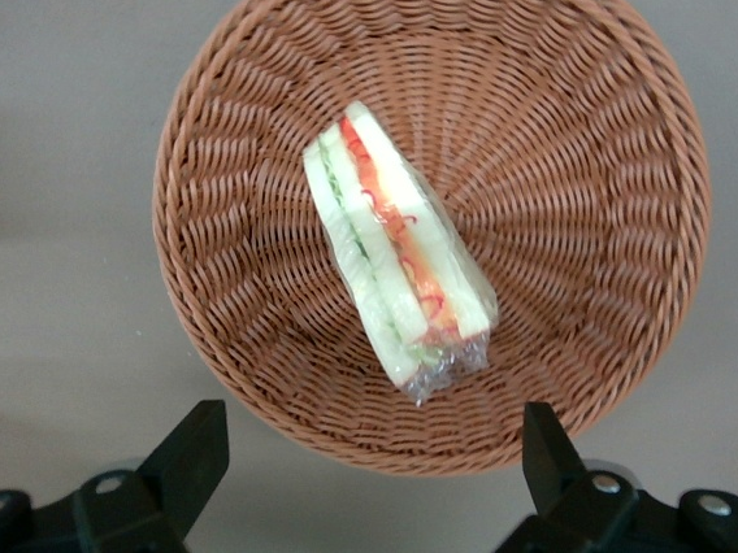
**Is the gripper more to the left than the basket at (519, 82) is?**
yep

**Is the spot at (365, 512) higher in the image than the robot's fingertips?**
nope

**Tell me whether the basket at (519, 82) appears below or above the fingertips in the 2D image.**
above

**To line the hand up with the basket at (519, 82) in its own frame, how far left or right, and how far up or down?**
right: 2.8 in, then up: 4.9 in

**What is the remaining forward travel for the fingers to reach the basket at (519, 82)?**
5.7 in

